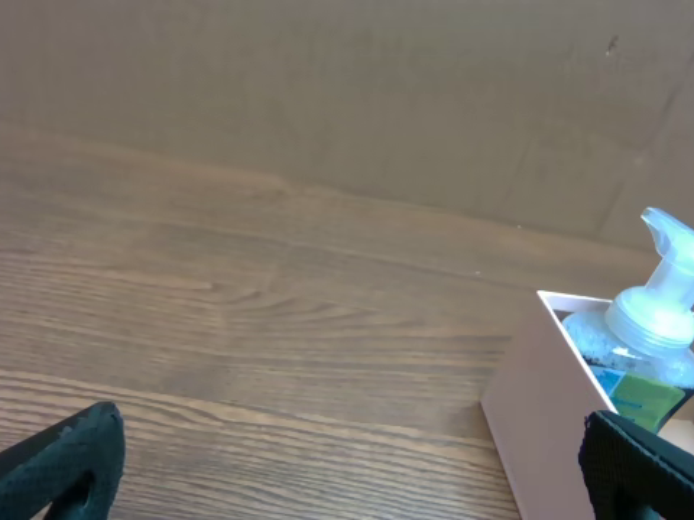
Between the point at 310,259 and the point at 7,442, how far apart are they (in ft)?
0.898

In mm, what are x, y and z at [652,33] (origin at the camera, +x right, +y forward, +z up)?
(339, 507, 250)

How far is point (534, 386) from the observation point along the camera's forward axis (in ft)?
0.896

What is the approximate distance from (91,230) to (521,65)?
0.482 m

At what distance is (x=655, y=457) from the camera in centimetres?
7.2

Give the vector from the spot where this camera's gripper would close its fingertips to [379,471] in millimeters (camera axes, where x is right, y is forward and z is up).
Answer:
(19, 184, -92)

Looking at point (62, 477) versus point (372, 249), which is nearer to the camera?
point (62, 477)

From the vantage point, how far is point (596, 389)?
8.72 inches

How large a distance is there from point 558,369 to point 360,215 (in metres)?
0.346

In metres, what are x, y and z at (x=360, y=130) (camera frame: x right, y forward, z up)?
(0.017, 0.573, 0.158)

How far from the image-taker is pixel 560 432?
0.797 ft

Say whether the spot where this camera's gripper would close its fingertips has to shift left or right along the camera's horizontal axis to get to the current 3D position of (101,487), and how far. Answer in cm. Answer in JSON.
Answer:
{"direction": "left", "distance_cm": 4.7}

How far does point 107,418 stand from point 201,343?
0.255 metres

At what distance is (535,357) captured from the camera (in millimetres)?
275

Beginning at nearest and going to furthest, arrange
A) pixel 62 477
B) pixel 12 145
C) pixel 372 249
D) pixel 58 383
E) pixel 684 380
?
1. pixel 62 477
2. pixel 684 380
3. pixel 58 383
4. pixel 372 249
5. pixel 12 145

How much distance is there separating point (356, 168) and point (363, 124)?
0.185ft

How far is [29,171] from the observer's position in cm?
49.5

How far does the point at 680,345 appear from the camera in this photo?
242 millimetres

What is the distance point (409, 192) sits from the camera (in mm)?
616

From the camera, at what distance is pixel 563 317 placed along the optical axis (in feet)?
0.944

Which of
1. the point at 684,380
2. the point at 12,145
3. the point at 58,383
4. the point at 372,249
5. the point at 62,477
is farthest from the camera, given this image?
the point at 12,145

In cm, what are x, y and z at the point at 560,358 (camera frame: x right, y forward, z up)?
(11.7, 25.3, -5.4)

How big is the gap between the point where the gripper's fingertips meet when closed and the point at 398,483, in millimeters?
207

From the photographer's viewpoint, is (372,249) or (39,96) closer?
(372,249)

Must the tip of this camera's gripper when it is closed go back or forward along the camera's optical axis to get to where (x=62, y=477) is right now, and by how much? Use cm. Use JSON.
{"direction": "back", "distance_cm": 1.8}

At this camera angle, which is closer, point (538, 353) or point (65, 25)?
point (538, 353)

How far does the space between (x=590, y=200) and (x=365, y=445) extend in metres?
0.493
